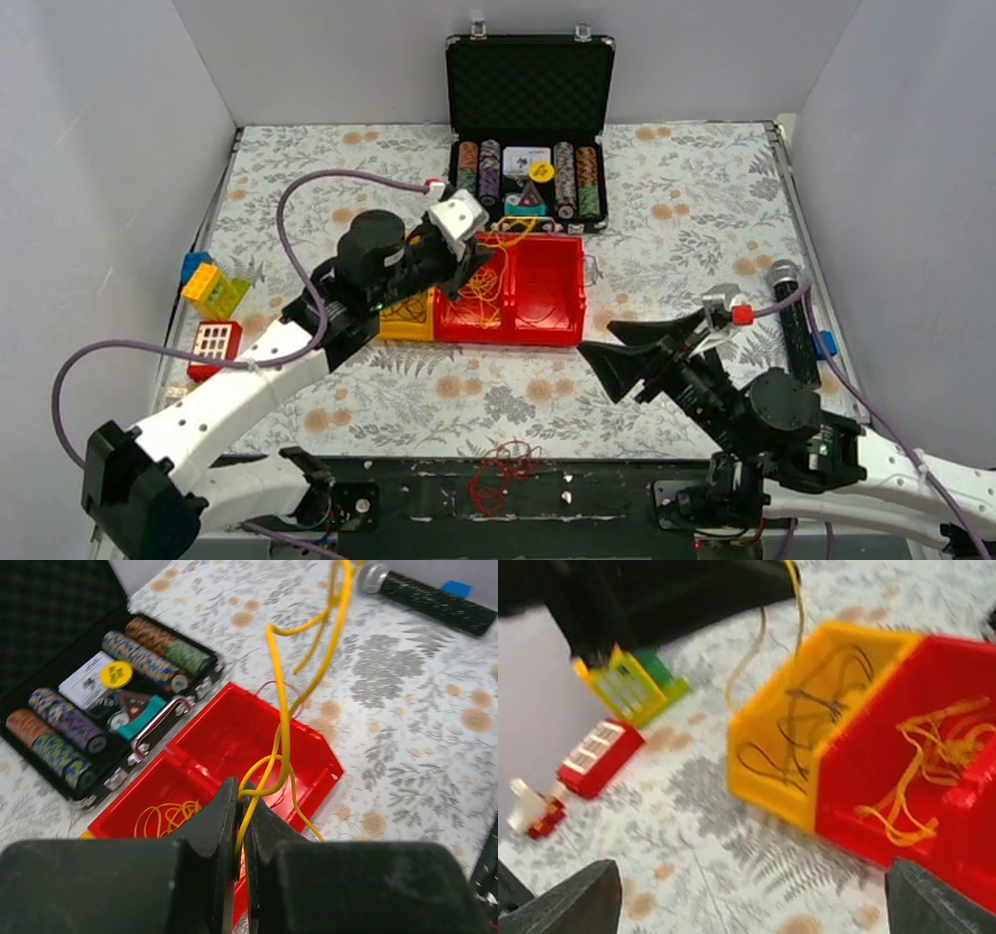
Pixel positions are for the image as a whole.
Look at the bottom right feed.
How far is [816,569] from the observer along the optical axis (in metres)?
0.87

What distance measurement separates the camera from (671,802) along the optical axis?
0.67m

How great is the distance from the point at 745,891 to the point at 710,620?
11.35 inches

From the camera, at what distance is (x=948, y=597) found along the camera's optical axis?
0.67 m

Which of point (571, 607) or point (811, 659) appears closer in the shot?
point (571, 607)

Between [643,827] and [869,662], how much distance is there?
28.4 centimetres

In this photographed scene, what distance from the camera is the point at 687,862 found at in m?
0.59

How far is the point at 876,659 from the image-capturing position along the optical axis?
1.858 ft

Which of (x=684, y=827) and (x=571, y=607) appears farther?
(x=684, y=827)

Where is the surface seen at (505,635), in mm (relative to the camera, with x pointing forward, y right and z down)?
(800, -300, -138)

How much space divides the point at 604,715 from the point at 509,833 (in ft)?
0.69

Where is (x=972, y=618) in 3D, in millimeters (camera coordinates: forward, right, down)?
(626, 221, -125)

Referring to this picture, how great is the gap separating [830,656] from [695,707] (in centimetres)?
23.1

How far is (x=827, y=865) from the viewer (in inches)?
19.78

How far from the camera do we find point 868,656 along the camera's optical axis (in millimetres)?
573

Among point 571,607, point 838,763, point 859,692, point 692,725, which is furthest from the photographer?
point 692,725

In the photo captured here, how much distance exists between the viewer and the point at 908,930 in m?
0.13
